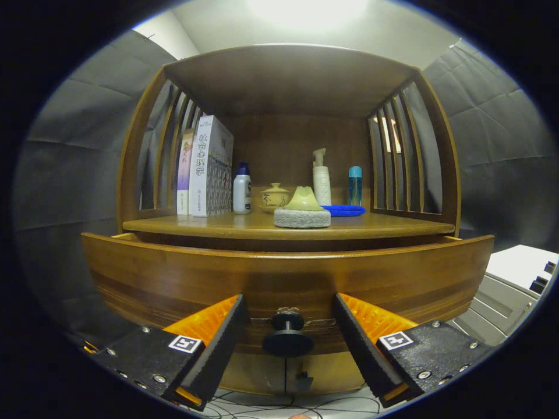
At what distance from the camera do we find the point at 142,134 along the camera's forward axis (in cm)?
25.2

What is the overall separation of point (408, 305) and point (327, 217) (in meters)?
0.16

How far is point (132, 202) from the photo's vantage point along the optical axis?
256mm

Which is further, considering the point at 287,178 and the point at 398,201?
the point at 287,178

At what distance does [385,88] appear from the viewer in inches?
13.24

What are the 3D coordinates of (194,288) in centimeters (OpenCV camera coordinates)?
(-7.7, 8.0, 14.4)

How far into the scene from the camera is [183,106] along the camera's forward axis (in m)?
0.38

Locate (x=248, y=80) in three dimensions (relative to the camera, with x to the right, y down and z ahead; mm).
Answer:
(-80, -371, 366)

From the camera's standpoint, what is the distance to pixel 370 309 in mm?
104

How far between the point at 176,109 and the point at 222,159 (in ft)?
0.66

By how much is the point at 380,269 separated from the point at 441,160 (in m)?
0.27

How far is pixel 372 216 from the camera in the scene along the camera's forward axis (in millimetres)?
401

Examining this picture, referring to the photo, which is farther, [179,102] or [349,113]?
[349,113]

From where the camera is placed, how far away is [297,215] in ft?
0.78

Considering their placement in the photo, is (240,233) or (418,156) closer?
(240,233)

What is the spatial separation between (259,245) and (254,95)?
475mm

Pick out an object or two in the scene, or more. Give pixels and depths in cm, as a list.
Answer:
- dark round knob (288, 336): 10.1 cm
- grey sponge block (302, 217): 23.5 cm
- countertop stand books (206, 169): 36.3 cm
- white pump bottle (322, 180): 49.4 cm
- blue cap (243, 169): 44.9 cm
- blue cloth (344, 209): 41.4 cm

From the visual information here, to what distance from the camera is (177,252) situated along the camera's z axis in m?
0.14
